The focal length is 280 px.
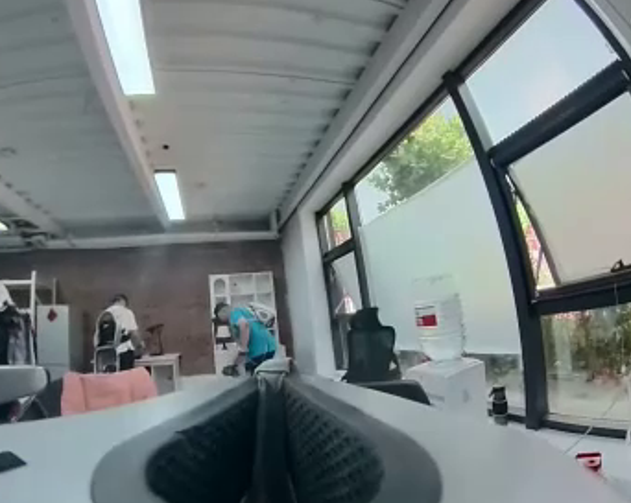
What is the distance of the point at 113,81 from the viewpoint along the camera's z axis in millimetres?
1430

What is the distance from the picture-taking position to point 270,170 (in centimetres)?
356.0

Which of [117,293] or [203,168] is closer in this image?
[203,168]

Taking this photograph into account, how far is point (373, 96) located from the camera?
2158 millimetres

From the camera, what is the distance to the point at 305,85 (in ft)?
7.165

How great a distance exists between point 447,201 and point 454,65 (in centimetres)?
103.0

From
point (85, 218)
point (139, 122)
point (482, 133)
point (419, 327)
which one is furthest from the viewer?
point (85, 218)

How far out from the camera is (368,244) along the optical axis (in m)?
3.226

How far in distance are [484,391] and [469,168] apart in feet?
4.804

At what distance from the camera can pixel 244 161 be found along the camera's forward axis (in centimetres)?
322.0

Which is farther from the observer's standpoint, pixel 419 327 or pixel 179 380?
pixel 179 380

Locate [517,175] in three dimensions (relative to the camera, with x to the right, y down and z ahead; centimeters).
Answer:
(127.1, -45.1, 155.2)

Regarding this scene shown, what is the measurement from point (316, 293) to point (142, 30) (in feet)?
12.237

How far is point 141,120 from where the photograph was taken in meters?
2.113

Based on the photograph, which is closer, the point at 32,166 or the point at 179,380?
the point at 32,166

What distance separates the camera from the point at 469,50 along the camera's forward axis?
1.601 meters

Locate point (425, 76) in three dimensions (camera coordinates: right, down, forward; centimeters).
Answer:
(85.2, -128.2, 183.0)

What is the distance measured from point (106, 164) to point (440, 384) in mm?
3752

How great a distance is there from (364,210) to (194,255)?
10.423ft

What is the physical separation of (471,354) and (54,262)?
6.170 m

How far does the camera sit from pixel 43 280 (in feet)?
11.814

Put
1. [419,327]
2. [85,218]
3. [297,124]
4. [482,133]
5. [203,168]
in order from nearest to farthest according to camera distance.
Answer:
[419,327]
[482,133]
[297,124]
[203,168]
[85,218]

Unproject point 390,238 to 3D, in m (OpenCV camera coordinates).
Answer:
(0.767, -0.128, 2.851)
